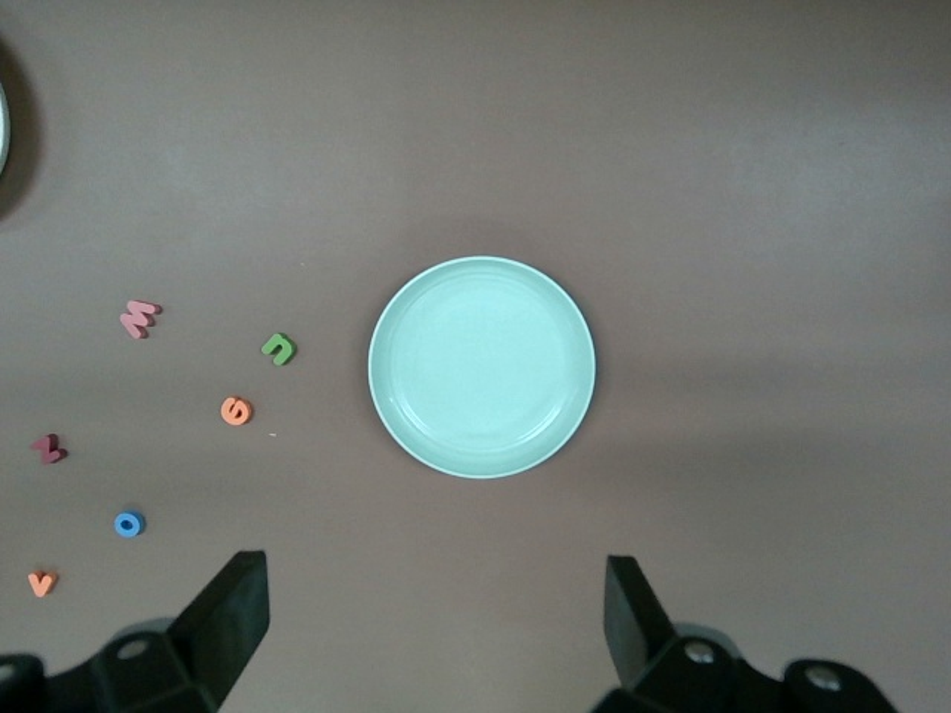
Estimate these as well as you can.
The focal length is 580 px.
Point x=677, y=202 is 0.00 m above the table.
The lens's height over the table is 0.52 m.
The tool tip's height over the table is 0.37 m.
